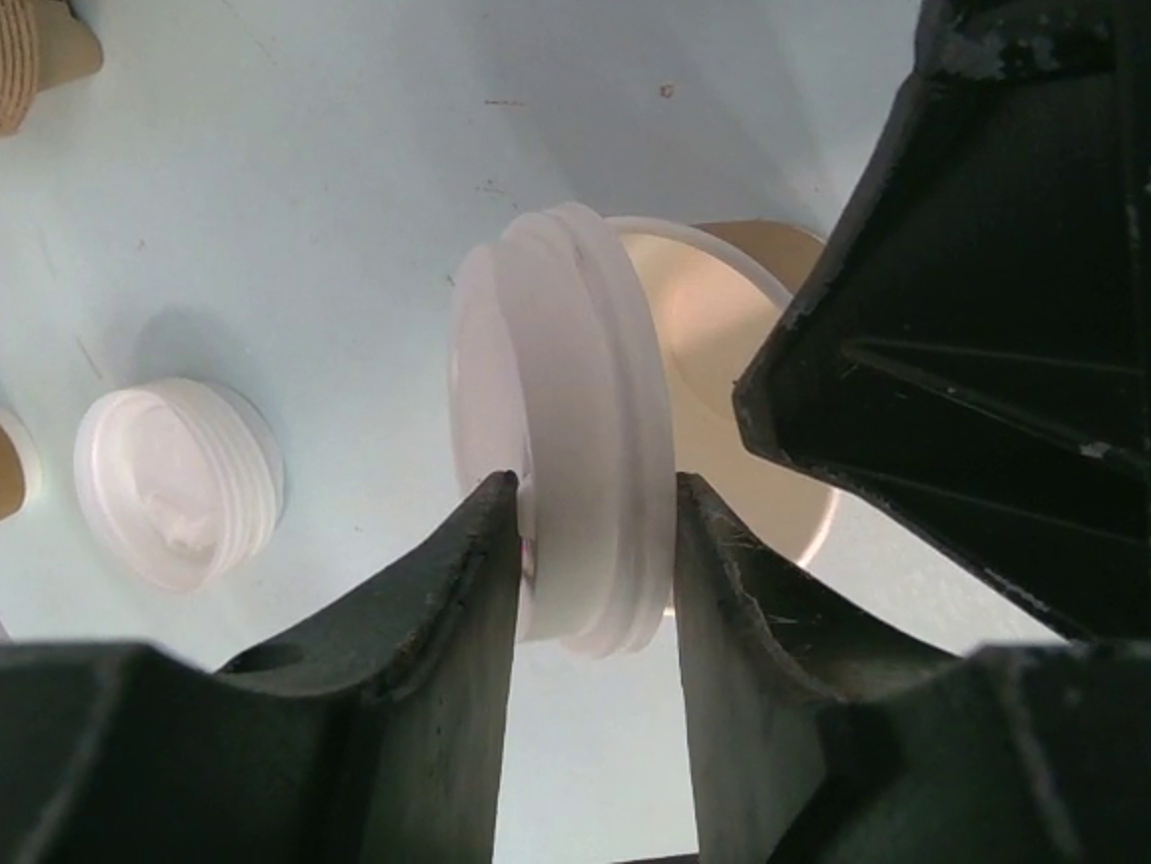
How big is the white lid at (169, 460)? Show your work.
Actual size: about 8.7 cm
Endpoints: (127, 390), (232, 566)
Apparent size = sqrt((232 - 127)^2 + (566 - 390)^2) = 205 px
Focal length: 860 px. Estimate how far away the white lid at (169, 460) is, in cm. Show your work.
Distance from the camera = focal length * actual size / apparent size = 860 * 8.7 / 205 = 36.5 cm
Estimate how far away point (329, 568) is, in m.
0.39
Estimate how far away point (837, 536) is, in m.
0.27
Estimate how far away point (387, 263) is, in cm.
32.1
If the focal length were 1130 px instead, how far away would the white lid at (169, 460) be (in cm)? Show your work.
Distance from the camera = focal length * actual size / apparent size = 1130 * 8.7 / 205 = 48.0 cm
